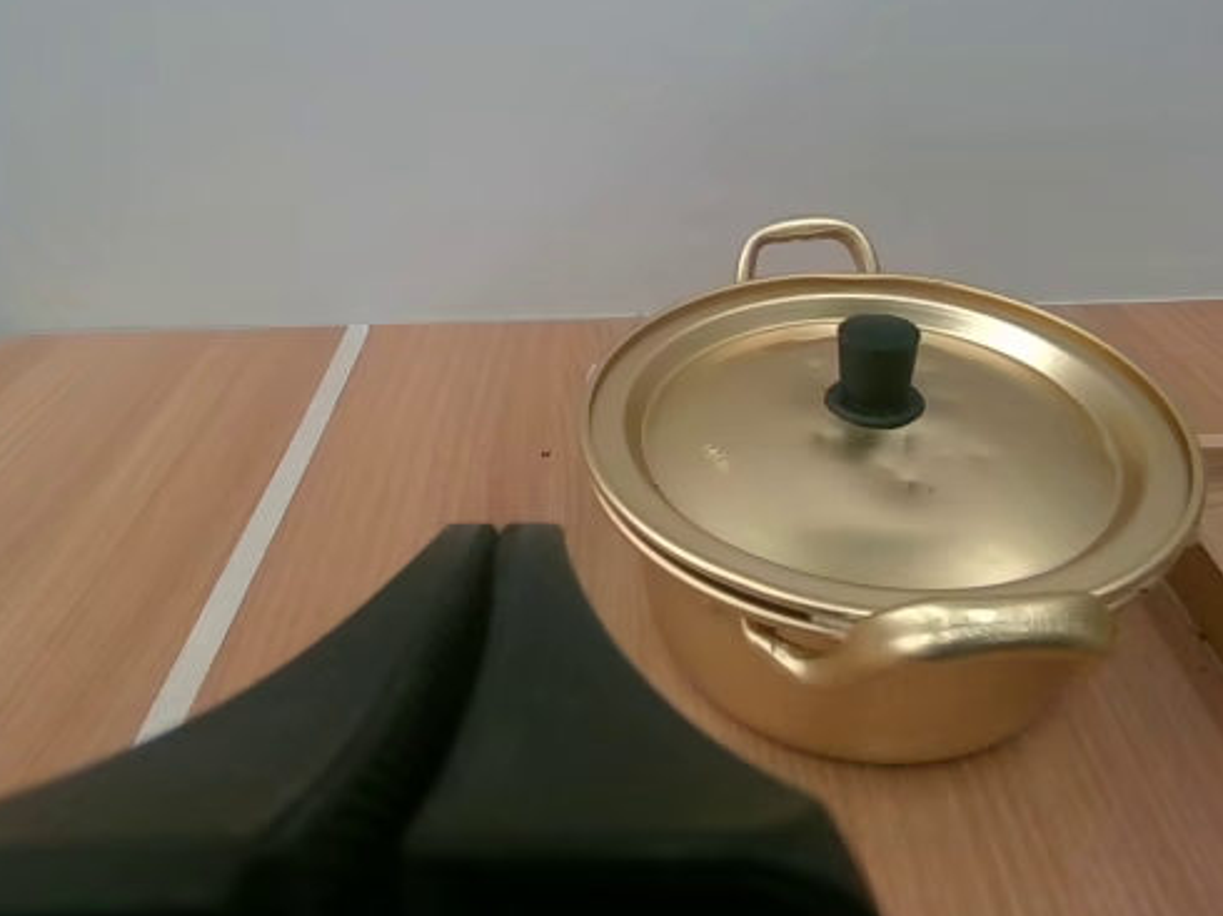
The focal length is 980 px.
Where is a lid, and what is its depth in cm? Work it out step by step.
Location: (829, 443)
Edges: (629, 336), (1163, 572)
Size in the image = sqrt((1163 - 629)^2 + (572 - 336)^2) = 584 px
Physical size ≈ 16.7 cm
Depth = focal length * physical size / size in the image = 980 * 16.7 / 584 = 28.0 cm
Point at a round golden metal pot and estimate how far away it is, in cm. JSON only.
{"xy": [892, 592], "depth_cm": 21.9}
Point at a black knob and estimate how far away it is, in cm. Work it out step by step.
Location: (874, 398)
Edges: (876, 315), (876, 428)
Size in the image = 428 - 315 = 113 px
Physical size ≈ 3.1 cm
Depth = focal length * physical size / size in the image = 980 * 3.1 / 113 = 26.9 cm
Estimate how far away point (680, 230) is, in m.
0.48
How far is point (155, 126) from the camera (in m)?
0.45
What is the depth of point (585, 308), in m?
0.50
